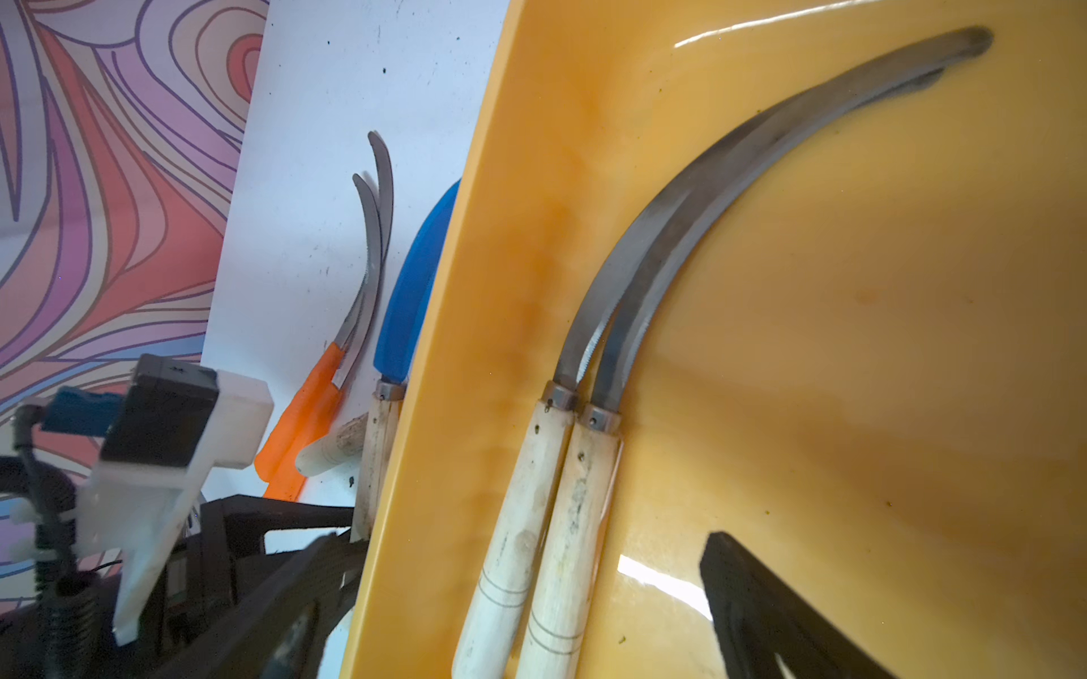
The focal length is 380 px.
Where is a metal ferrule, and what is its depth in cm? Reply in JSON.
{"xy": [602, 420], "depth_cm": 14.9}
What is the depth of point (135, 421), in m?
0.133
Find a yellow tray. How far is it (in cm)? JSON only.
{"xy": [855, 420], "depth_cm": 12.1}
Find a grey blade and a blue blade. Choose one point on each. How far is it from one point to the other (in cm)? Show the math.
Grey blade: pixel (903, 72), depth ≈ 11.4 cm
Blue blade: pixel (402, 326), depth ≈ 23.8 cm
Offset across the image ≈ 20.4 cm
Depth offset = 23.8 - 11.4 = 12.4 cm
Distance = √(offset across the image² + depth offset²) = √(20.4² + 12.4²) = 23.9 cm
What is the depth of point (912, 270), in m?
0.115
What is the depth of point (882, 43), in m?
0.123
